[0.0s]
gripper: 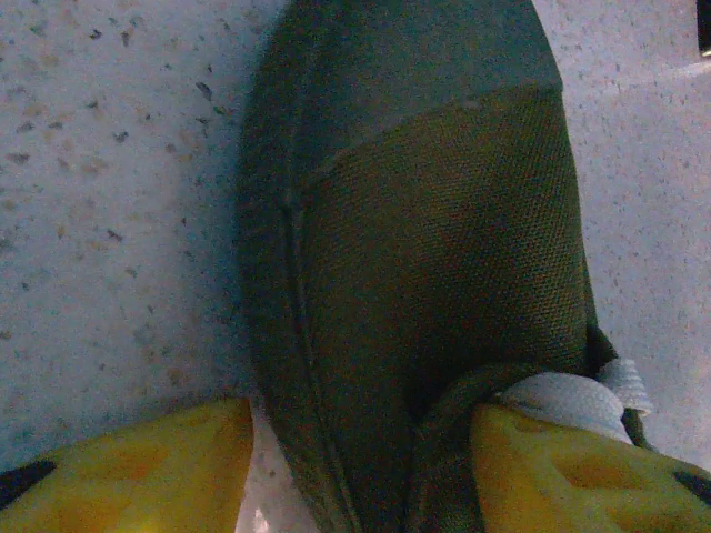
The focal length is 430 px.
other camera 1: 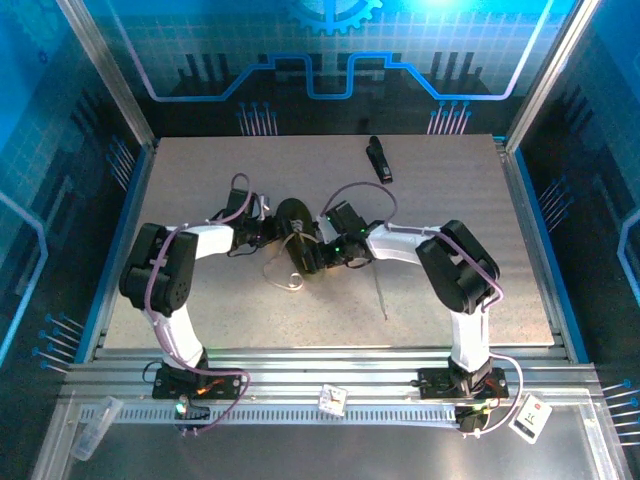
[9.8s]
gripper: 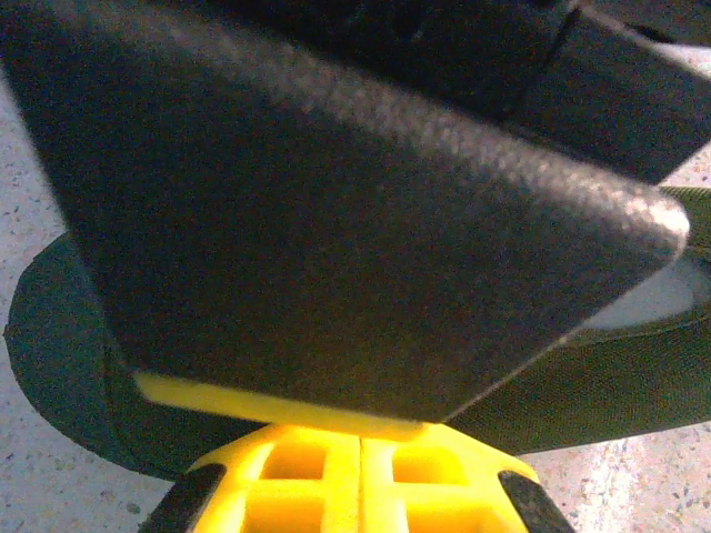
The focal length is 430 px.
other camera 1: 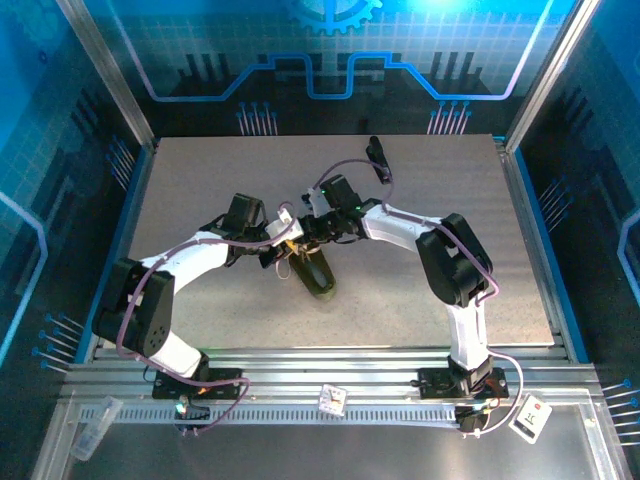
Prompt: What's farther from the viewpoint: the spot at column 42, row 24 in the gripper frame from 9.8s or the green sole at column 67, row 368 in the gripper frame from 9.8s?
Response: the green sole at column 67, row 368 in the gripper frame from 9.8s

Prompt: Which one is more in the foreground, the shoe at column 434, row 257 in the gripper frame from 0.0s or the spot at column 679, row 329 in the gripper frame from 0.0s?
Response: the shoe at column 434, row 257 in the gripper frame from 0.0s

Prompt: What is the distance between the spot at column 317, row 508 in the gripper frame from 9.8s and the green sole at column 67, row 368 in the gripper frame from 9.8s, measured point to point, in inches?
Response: 4.6 in

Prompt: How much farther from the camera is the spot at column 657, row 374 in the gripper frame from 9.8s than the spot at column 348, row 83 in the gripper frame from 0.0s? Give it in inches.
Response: 2.1 in

